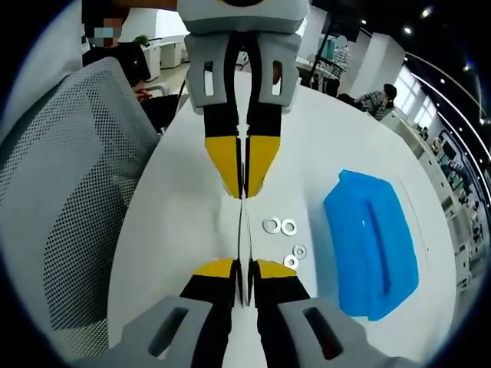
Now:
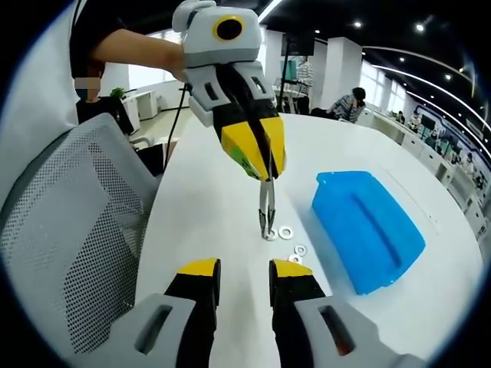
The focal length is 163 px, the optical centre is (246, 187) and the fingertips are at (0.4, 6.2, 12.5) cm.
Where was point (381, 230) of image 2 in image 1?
[383, 251]
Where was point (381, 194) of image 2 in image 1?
[397, 213]
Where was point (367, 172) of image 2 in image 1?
[389, 184]
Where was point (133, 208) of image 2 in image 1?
[129, 160]
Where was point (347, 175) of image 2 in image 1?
[368, 179]
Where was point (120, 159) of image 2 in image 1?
[121, 109]
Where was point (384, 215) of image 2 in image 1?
[391, 237]
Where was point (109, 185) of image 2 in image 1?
[106, 133]
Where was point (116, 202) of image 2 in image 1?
[111, 152]
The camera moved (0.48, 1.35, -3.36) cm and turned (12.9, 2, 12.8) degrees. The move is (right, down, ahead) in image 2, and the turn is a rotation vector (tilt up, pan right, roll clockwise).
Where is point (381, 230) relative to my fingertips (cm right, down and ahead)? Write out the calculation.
In image 1: (383, 251)
Lens distortion: too large to triangulate
Depth ~ 18.1 cm
Right of the camera ~ 21.1 cm
Down from the camera ~ 6.7 cm
From the fingertips = (right, down, depth) - fingertips = (21.1, 6.7, 18.1) - (0.4, 6.2, 12.5) = (20.7, 0.5, 5.6) cm
Would the fingertips close on that exact spot? no
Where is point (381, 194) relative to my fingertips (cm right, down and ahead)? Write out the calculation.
In image 1: (397, 213)
Lens distortion: too large to triangulate
Depth ~ 19.0 cm
Right of the camera ~ 21.3 cm
Down from the camera ~ 1.1 cm
From the fingertips = (right, down, depth) - fingertips = (21.3, 1.1, 19.0) - (0.4, 6.2, 12.5) = (20.9, -5.1, 6.5) cm
Would the fingertips close on that exact spot? no
